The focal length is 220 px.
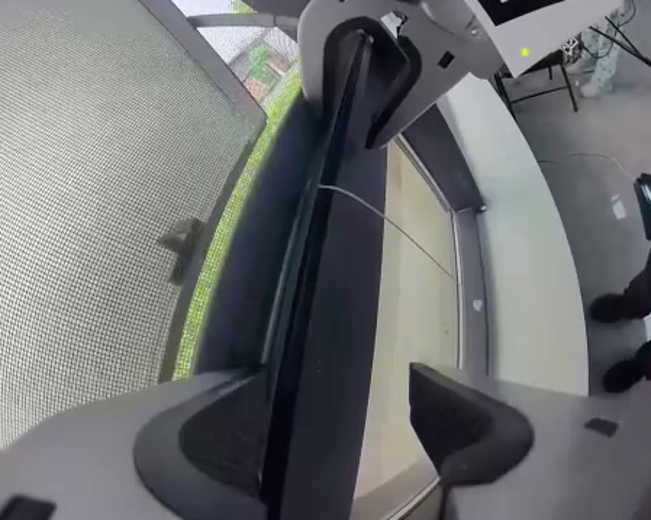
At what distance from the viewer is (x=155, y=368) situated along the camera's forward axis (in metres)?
0.293

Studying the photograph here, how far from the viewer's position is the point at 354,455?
0.112 meters

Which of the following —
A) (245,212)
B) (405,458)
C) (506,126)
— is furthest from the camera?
(506,126)

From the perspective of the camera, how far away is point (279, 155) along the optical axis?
0.373ft

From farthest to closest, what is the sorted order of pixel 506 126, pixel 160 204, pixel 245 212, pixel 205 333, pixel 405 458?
pixel 506 126 → pixel 405 458 → pixel 160 204 → pixel 245 212 → pixel 205 333

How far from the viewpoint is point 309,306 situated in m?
0.104

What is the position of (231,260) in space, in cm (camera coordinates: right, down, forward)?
(-4.2, 0.0, 9.3)

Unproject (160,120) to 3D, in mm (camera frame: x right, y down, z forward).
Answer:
(-312, -260, 320)

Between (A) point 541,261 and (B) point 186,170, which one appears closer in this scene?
(B) point 186,170

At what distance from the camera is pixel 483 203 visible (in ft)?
2.281

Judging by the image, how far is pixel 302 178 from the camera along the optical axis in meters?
0.122

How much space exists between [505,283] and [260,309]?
777mm

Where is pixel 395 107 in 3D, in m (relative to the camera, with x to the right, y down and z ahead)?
(0.049, -0.111, 0.135)

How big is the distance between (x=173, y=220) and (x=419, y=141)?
620 millimetres

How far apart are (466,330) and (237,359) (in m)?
0.709

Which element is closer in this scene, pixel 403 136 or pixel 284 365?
pixel 284 365

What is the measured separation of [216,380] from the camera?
0.209ft

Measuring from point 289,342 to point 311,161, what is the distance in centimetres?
10.4

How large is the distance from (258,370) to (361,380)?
0.231ft

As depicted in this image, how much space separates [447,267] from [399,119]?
691 mm

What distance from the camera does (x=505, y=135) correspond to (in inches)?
28.58

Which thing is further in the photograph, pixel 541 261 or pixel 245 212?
pixel 541 261

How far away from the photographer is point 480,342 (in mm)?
548
